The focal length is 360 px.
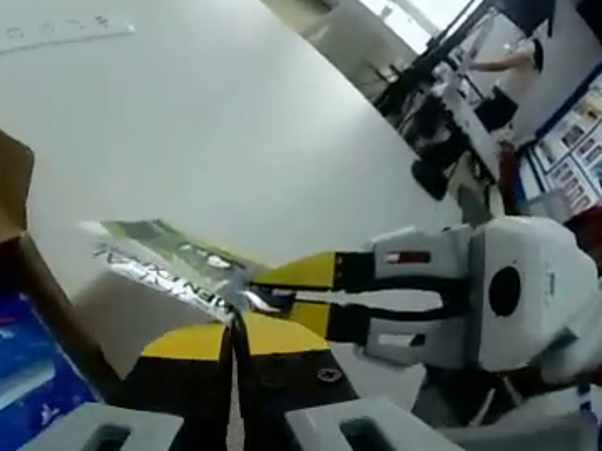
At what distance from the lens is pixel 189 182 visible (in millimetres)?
316

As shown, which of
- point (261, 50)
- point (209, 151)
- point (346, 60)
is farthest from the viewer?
point (346, 60)

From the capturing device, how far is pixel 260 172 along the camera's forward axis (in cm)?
38.5

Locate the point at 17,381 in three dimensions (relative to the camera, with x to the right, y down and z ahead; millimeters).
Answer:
(-119, 79, 111)

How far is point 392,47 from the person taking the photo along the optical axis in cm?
191.9

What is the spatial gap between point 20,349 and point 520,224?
244 mm

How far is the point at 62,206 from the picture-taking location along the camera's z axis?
222 millimetres

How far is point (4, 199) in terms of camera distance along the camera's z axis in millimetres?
128

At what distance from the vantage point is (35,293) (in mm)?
129

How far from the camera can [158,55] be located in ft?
1.24

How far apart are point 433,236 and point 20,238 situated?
8.32 inches

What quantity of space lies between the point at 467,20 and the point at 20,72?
3.224 feet

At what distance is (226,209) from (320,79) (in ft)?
1.37

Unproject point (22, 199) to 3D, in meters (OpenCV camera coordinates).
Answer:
(-0.120, -0.007, 0.120)

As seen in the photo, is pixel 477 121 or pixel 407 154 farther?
pixel 477 121

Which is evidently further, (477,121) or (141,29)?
(477,121)

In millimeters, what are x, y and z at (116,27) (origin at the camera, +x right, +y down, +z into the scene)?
(-231, -251, 357)

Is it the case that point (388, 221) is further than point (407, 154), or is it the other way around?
point (407, 154)

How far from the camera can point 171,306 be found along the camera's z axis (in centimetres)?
24.5

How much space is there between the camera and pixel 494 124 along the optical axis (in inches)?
90.94

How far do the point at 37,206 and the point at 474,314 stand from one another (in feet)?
0.96

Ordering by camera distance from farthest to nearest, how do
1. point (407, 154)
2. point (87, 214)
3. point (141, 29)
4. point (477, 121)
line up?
1. point (477, 121)
2. point (407, 154)
3. point (141, 29)
4. point (87, 214)
